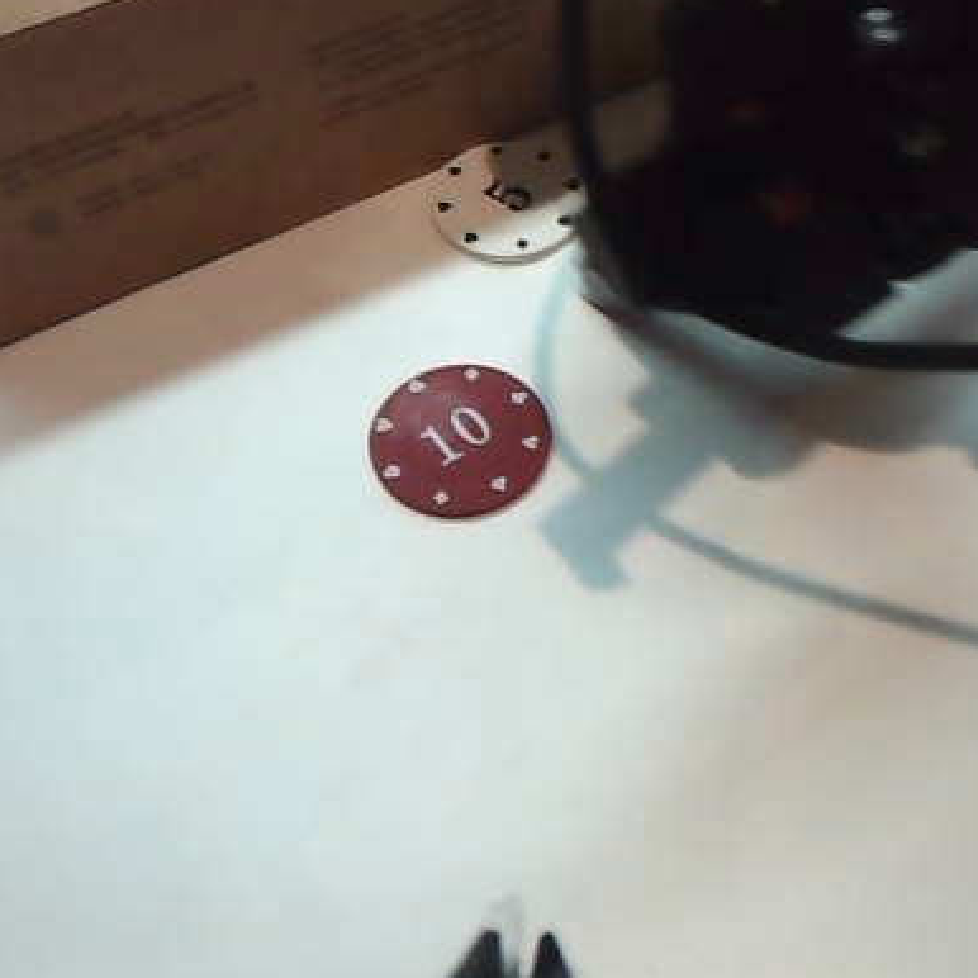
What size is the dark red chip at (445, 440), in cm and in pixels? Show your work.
True span ~ 3.9 cm
Edge pixels: (368, 440), (551, 440)
Apparent span = 551 - 368 = 183 px
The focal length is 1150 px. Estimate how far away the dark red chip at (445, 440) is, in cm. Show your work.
Depth = focal length * true span / apparent span = 1150 * 3.9 / 183 = 24.5 cm
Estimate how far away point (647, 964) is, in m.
0.194
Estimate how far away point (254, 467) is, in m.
0.243
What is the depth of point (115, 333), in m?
0.260
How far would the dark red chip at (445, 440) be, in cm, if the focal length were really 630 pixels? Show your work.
Depth = focal length * true span / apparent span = 630 * 3.9 / 183 = 13.4 cm
